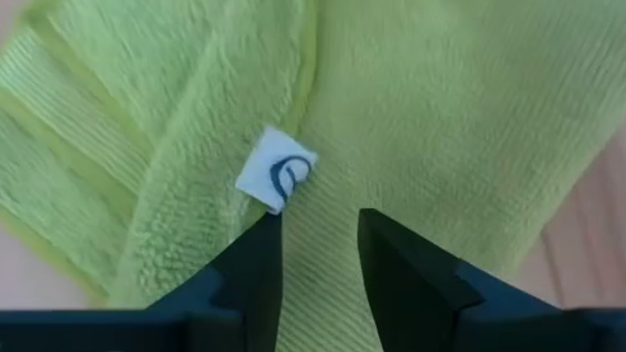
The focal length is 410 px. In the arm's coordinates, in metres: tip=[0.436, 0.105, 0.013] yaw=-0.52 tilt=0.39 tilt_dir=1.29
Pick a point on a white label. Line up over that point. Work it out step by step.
White label: pixel (279, 173)
Going straight down, the gripper lands at: (318, 222)
Offset right in the image ≈ -0.011 m
Offset up in the image ≈ 0.015 m
Image right, in the arm's axes = (cos(yaw), sin(yaw)) = (cos(-0.52), sin(-0.52)) = (0.868, -0.497)
Image up, in the arm's axes = (-sin(yaw), cos(yaw)) = (0.497, 0.868)
Move = offset right * image right + offset up * image up = -0.011 * (0.868, -0.497) + 0.015 * (0.497, 0.868) = (-0.002, 0.018) m
New position = tip + move = (0.436, 0.105) + (-0.002, 0.018) = (0.434, 0.123) m
Distance to move = sqrt((-0.002)^2 + 0.018^2) = 0.018 m
Lined up to begin with (within 0.02 m)? 0.018 < 0.02, so yes
